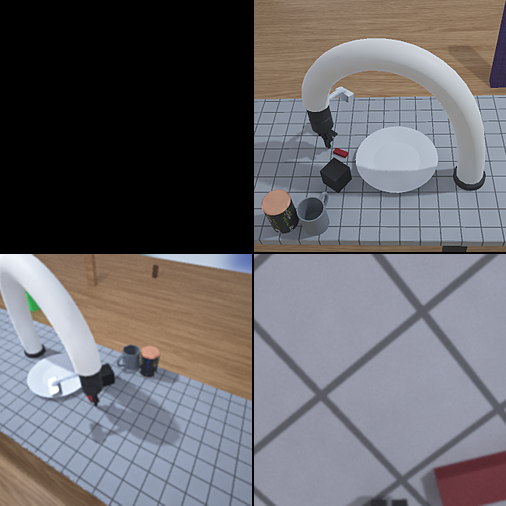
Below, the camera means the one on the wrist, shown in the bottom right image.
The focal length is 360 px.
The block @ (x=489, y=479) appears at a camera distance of 6 inches.
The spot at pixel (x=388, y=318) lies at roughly 6 inches from the camera.
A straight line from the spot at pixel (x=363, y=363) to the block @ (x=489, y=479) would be 3 inches long.
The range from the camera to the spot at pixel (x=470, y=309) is 6 inches.
